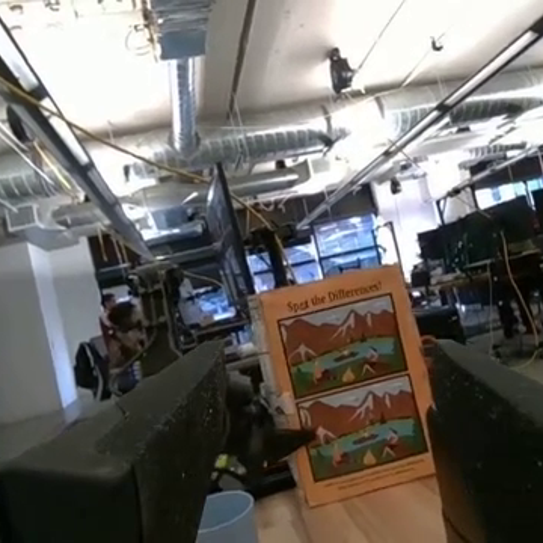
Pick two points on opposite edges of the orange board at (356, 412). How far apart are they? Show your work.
Actual size: about 27.2 cm
Edge pixels: (324, 281), (376, 489)
Size in pixels = sqrt((376 - 324)^2 + (489 - 281)^2) = 214 px
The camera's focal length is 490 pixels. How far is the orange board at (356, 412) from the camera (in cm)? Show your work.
Depth = focal length * actual size / size in pixels = 490 * 27.2 / 214 = 62.3 cm
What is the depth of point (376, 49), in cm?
384.5
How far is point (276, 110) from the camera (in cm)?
447.9
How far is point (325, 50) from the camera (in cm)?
372.3
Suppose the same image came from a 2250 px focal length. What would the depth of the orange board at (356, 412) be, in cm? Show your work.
Depth = focal length * actual size / size in pixels = 2250 * 27.2 / 214 = 286.0 cm
